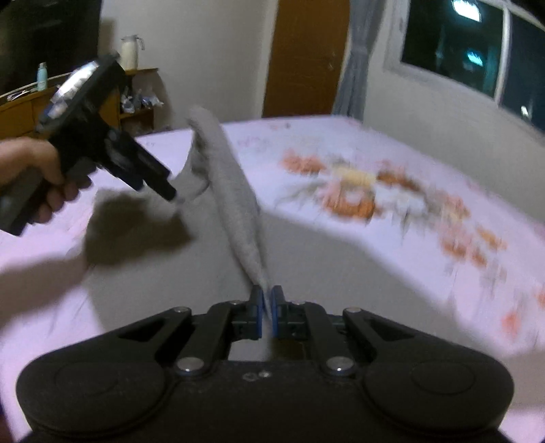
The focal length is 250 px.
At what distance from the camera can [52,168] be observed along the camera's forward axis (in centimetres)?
15.9

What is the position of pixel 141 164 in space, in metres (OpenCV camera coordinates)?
(-0.116, -0.061, 0.211)

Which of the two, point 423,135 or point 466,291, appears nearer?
point 466,291

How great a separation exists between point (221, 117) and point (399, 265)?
2510 mm

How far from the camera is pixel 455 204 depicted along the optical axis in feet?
1.88

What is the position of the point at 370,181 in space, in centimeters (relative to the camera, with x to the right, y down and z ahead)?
(24.7, -11.4, 56.0)

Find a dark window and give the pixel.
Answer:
(477, 51)

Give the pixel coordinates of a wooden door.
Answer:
(306, 57)

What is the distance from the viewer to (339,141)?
812mm

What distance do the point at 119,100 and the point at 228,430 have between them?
1.80 metres

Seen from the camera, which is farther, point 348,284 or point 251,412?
point 348,284

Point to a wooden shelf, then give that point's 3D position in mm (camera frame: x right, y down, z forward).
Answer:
[137, 113], at (-909, -816, 1485)

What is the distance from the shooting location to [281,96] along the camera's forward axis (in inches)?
91.07

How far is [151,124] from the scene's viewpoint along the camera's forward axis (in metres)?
1.83

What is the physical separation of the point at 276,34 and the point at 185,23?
0.97 m

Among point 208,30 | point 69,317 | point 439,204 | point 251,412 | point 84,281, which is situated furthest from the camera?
point 208,30

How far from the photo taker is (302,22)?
1.78 m

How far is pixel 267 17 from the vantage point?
1945mm

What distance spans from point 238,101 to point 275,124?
1924mm

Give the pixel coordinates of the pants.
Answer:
[235,211]

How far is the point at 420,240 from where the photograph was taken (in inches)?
15.41
